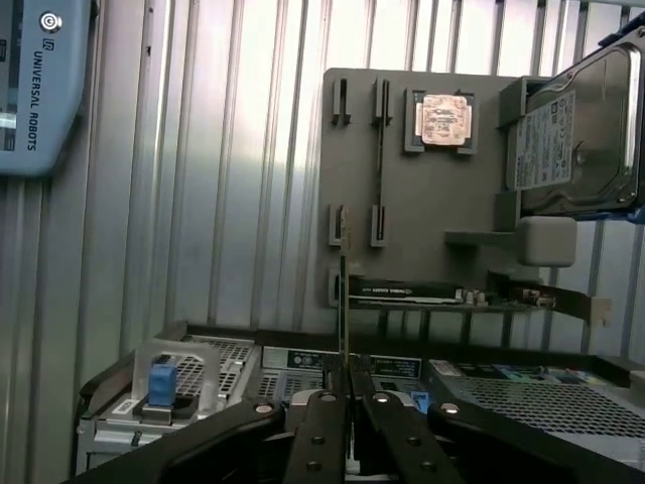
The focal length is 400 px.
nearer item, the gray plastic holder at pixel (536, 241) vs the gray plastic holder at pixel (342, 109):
the gray plastic holder at pixel (536, 241)
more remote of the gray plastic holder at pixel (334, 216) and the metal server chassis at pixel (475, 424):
the gray plastic holder
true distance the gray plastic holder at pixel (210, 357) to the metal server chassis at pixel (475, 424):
18 cm
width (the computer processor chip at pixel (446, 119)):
4 cm
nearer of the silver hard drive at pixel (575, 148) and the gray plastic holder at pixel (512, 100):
the silver hard drive
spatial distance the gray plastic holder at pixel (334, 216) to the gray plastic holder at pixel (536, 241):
17 cm
